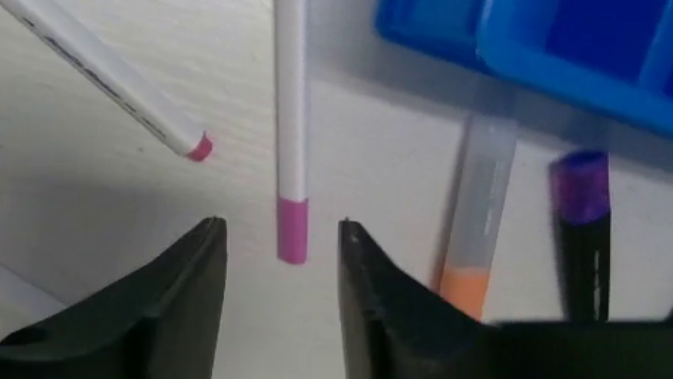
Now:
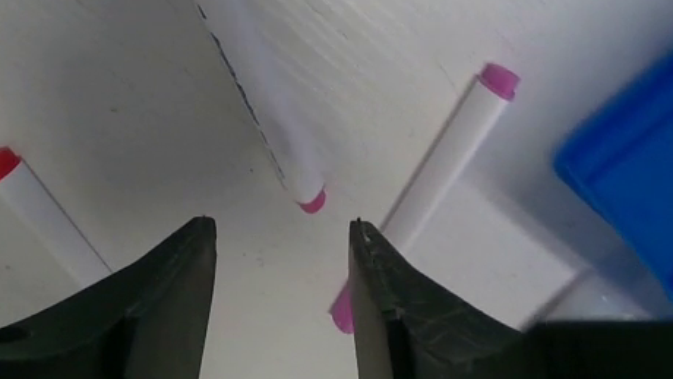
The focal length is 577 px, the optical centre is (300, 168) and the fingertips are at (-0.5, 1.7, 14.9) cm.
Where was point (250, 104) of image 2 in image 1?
[108, 86]
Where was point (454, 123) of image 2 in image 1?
[279, 33]
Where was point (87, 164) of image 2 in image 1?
out of view
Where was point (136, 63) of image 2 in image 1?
out of view
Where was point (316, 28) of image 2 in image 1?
[131, 4]
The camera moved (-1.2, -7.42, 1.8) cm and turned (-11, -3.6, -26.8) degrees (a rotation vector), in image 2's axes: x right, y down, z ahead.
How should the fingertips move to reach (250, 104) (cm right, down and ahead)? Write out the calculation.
In image 1: (108, 86)
Lens distortion: small
Without the rotation = (108, 86) rotated by (11, 3.6, 26.8) degrees = (222, -100)
Shift in y = -100 − 104 = -204 px
Pixels from centre = -100 − 168 = -268 px
Depth = (focal length × move down − pixels from centre × move ahead) ÷ shift = (577 × (-7.42) − (-268) × 1.8) ÷ (-204) = (-4281.34 − (-482.4)) ÷ (-204) = -3798.94 ÷ (-204) = 18.6 cm
Right of the camera = (x − centre x) × depth ÷ focal length = (250 − 300) × 18.6 ÷ 577 = -1.6 cm
Down from the camera = (y − centre y) × depth ÷ focal length = (104 − 168) × 18.6 ÷ 577 = -2.1 cm
From the fingertips = (right, down, depth) − fingertips = (-1.6, -2.1, 18.6) − (-0.5, 1.7, 14.9) = (-1.1, -3.8, 3.7) cm
Between the fingers? no
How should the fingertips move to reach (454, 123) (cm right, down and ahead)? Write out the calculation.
In image 1: (279, 33)
Lens distortion: small
Without the rotation = (279, 33) rotated by (11, 3.6, 26.8) degrees = (408, -73)
Shift in y = -73 − 123 = -196 px
Pixels from centre = -73 − 168 = -241 px
Depth = (focal length × move down − pixels from centre × move ahead) ÷ shift = (577 × (-7.42) − (-241) × 1.8) ÷ (-196) = (-4281.34 − (-433.8)) ÷ (-196) = -3847.54 ÷ (-196) = 19.6 cm
Right of the camera = (x − centre x) × depth ÷ focal length = (454 − 300) × 19.6 ÷ 577 = 5.2 cm
Down from the camera = (y − centre y) × depth ÷ focal length = (123 − 168) × 19.6 ÷ 577 = -1.5 cm
From the fingertips = (right, down, depth) − fingertips = (5.2, -1.5, 19.6) − (-0.5, 1.7, 14.9) = (5.7, -3.2, 4.7) cm
Between the fingers? no
